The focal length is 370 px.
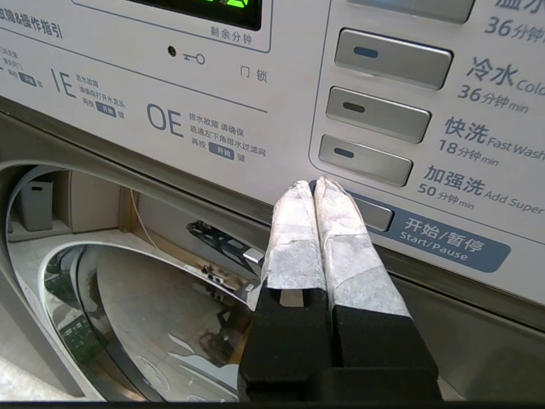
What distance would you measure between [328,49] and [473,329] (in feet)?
0.39

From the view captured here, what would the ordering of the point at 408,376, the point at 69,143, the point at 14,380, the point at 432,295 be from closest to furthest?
the point at 408,376 → the point at 432,295 → the point at 69,143 → the point at 14,380

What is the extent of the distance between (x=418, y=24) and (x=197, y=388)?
1.281 ft

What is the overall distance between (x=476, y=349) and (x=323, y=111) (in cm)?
11.9

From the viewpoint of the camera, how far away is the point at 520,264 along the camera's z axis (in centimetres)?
11.3

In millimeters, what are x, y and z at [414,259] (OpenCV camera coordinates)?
(52, 20, 133)

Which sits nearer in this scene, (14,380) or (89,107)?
(89,107)

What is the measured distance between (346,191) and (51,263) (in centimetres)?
35.7

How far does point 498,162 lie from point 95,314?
505 millimetres

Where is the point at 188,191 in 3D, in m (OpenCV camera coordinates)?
(-0.039, -0.006, 0.171)

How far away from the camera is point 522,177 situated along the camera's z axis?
0.317 ft

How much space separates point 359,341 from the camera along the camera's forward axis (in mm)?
71

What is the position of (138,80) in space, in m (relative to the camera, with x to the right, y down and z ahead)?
(-0.050, -0.046, 0.139)

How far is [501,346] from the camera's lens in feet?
0.46

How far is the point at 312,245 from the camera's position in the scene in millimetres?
97

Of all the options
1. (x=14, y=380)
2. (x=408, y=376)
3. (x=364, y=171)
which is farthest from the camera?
(x=14, y=380)

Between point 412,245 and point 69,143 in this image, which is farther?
point 69,143

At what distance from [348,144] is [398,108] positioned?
1.9 centimetres

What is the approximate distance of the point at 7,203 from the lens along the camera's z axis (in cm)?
32.5

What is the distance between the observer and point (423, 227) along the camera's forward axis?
0.12 metres

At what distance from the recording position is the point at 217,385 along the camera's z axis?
35.3cm

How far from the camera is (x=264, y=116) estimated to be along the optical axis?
0.400 feet

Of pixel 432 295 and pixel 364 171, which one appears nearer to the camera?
pixel 364 171
